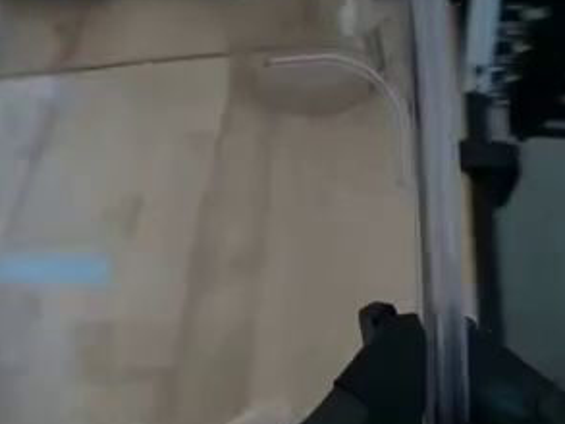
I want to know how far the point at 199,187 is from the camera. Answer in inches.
Maybe 18.0 in.
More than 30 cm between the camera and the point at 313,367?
yes
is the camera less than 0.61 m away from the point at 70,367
yes
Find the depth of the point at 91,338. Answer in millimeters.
The depth is 411 mm.
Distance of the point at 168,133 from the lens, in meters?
Roughly 0.483 m from the viewpoint.
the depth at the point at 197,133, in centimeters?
The camera is 48.1 cm from the point at 197,133.
